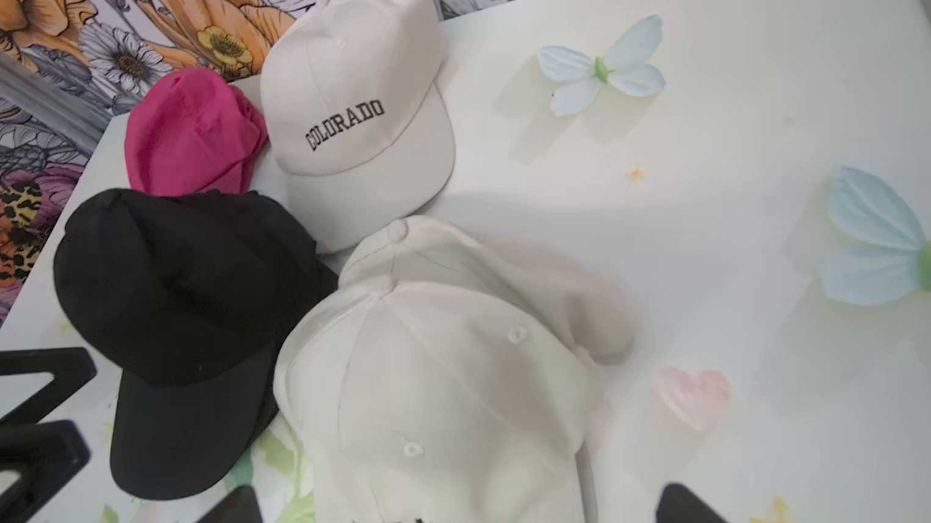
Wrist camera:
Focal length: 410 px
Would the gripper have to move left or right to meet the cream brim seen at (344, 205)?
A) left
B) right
A)

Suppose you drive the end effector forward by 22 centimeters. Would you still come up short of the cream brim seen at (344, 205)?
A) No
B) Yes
B)

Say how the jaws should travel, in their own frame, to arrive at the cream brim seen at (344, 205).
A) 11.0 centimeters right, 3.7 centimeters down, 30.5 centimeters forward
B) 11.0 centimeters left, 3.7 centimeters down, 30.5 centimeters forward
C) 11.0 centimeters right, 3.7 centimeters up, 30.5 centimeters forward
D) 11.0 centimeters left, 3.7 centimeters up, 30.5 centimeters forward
B)

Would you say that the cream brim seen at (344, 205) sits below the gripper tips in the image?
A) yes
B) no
B)

